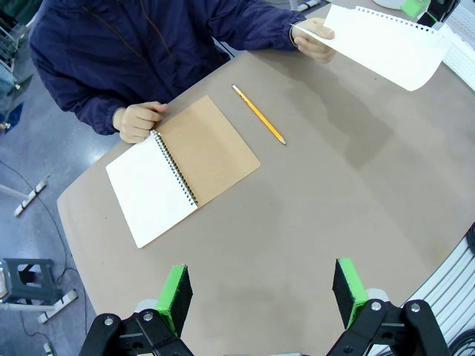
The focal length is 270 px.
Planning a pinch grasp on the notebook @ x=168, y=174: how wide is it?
27.8 cm
